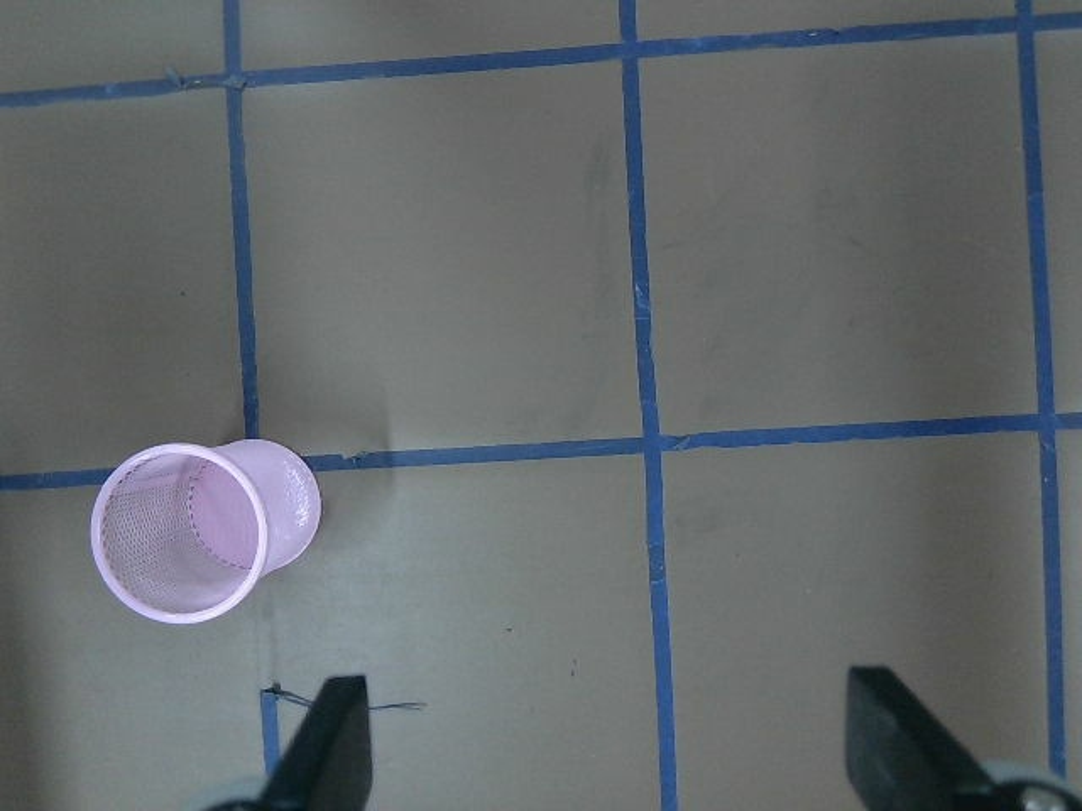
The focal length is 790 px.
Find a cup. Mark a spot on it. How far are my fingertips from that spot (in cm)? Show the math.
Where the fingertips would meet: pixel (602, 688), depth ≈ 16.0 cm
Cup: pixel (186, 534), depth ≈ 47.2 cm
Forward = object depth − fingertip depth = 47.2 − 16.0 = 31.2 cm
Right of the fingertips ≈ -22.7 cm
Down from the fingertips ≈ 2.0 cm
Distance = √(forward² + right² + down²) = √(31.2² + (-22.7)² + 2.0²) = 38.6 cm
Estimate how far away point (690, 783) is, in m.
0.486
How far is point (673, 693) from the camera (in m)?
0.485
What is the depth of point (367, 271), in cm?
48.5
